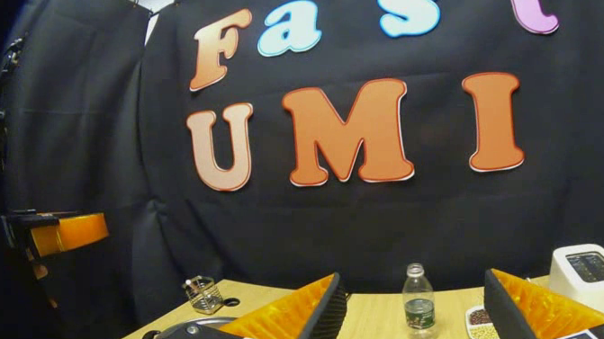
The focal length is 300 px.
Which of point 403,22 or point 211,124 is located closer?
point 403,22

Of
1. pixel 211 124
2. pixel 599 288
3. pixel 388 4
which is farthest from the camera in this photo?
pixel 211 124

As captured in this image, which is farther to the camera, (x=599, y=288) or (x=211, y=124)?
(x=211, y=124)

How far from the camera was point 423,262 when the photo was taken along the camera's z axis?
30.08 inches

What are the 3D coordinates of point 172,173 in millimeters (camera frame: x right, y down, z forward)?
(-523, 24, 1059)

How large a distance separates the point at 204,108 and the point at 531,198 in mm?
1109

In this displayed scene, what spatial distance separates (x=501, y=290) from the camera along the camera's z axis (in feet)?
0.31

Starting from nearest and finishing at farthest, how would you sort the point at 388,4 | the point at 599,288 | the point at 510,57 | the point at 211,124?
the point at 599,288, the point at 510,57, the point at 388,4, the point at 211,124

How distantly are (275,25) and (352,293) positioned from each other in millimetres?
1001

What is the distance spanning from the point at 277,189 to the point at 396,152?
378 mm

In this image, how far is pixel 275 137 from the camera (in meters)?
0.87

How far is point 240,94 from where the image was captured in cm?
91.2

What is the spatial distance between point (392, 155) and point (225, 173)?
0.55m

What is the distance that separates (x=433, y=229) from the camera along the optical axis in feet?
2.44

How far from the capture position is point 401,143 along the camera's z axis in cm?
73.8

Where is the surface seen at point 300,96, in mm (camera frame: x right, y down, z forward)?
(-13, -235, 818)

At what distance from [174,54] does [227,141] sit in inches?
19.73

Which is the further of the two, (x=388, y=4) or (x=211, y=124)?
(x=211, y=124)

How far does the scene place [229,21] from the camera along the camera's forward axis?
0.93m

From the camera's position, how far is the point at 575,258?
0.35 metres

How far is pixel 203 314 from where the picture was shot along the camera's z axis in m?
0.74

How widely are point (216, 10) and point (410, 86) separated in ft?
2.72

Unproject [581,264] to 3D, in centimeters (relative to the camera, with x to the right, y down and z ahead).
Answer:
(49.0, 22.9, 32.0)
